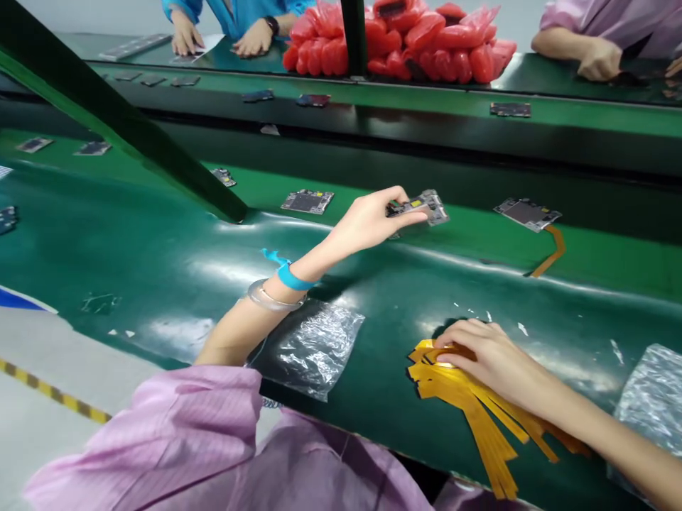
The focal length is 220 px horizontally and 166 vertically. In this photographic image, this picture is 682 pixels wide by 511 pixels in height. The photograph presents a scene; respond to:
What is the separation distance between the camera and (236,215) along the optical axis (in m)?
0.429

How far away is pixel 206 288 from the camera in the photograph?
16.11 inches

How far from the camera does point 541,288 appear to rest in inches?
11.45

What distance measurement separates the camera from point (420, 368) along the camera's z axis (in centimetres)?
28.4

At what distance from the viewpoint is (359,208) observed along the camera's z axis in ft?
0.836

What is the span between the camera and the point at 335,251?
0.828ft

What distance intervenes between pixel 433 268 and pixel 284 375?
29.6 cm

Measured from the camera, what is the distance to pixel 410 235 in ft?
1.295

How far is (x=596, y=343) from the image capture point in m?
0.257

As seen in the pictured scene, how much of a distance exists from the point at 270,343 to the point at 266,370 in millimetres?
44

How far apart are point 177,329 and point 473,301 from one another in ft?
1.519

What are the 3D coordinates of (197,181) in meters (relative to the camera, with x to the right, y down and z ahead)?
(-0.203, -0.141, 0.342)

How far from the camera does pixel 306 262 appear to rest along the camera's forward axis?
0.851 feet

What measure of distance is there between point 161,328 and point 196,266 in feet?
0.458

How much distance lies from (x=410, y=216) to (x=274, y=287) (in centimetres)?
20.3

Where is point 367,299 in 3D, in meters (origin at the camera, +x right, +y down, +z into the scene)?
(0.043, 0.090, 0.343)

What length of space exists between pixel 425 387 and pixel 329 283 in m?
0.228

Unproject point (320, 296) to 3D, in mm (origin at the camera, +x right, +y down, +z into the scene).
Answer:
(-31, 88, 367)

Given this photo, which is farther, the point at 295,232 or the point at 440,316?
the point at 295,232
